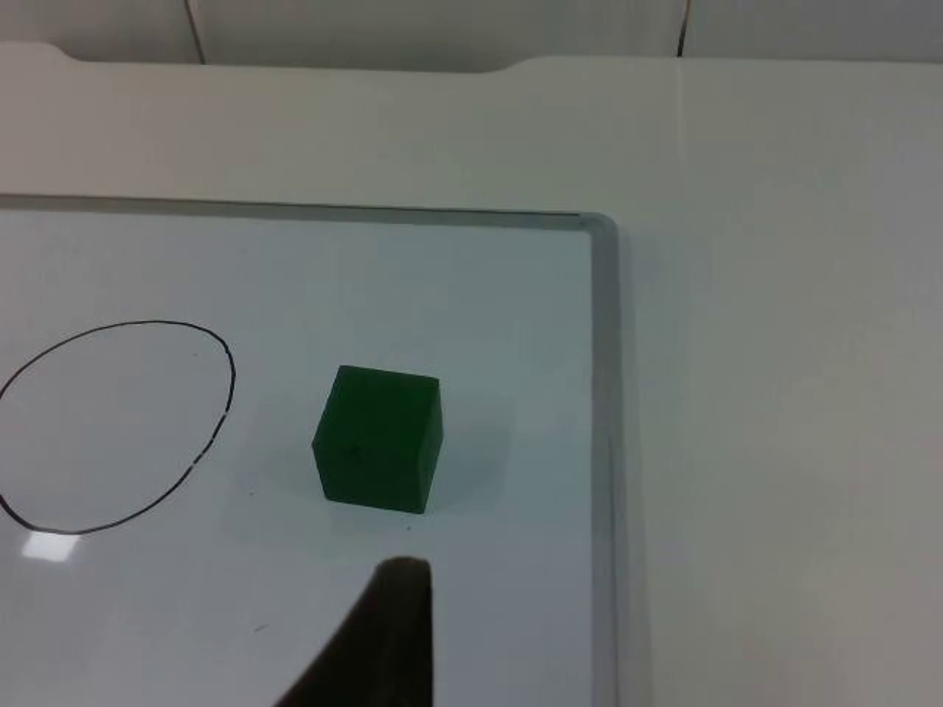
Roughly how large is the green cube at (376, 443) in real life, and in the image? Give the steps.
True size ≈ 6.5 cm
Edge pixels: (367, 506), (387, 372)
Size in the image = √((387 - 367)² + (506 - 372)²) = 135 px
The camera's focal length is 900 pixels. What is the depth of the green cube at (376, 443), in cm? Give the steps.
Depth = focal length × true size / size in the image = 900 × 6.5 / 135 = 43.3 cm
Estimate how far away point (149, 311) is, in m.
0.53
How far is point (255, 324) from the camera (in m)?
0.52
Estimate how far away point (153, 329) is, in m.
0.52
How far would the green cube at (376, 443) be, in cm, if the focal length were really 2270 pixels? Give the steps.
Depth = focal length × true size / size in the image = 2270 × 6.5 / 135 = 109.3 cm
